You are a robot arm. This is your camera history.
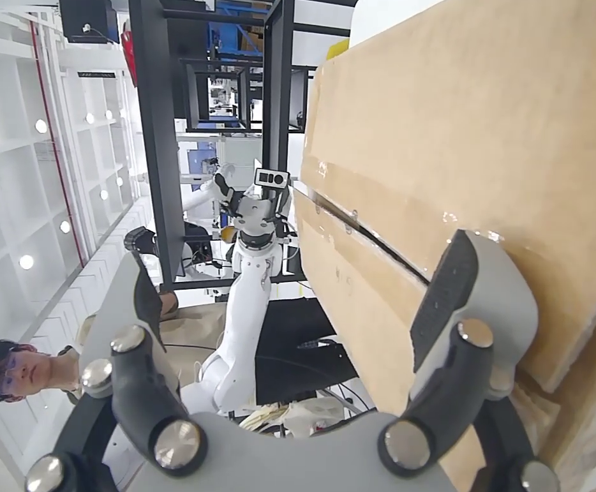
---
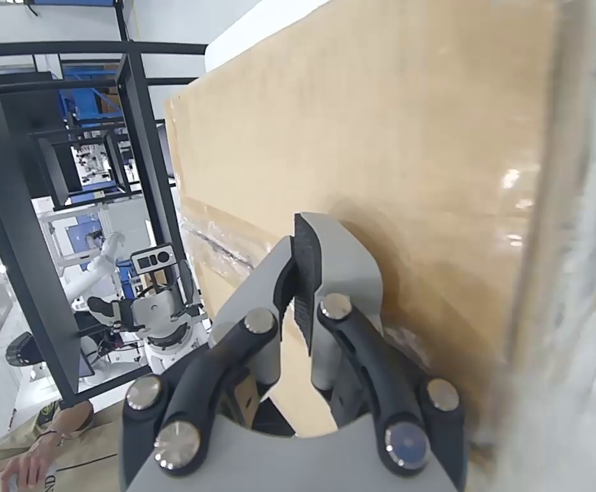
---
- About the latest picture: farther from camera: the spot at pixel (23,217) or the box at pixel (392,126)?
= spot at pixel (23,217)
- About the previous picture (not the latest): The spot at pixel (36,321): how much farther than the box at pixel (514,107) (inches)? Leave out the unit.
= 151.5
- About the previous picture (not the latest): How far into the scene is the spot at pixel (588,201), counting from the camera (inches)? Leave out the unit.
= 2.9
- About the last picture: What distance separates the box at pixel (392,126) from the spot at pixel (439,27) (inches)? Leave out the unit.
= 1.1
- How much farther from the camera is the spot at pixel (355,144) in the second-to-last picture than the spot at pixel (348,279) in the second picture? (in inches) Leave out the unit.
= 3.9
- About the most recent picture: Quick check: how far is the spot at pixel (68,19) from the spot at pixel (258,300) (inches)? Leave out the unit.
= 174.8
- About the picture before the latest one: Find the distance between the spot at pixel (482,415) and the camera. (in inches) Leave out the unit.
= 3.1
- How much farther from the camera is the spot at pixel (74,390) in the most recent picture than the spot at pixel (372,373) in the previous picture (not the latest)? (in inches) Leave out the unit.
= 22.8
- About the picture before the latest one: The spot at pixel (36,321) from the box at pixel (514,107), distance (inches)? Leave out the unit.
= 205.3
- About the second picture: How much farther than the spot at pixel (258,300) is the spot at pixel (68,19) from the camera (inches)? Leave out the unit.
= 114.1
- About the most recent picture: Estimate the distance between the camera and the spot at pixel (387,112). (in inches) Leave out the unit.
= 3.5
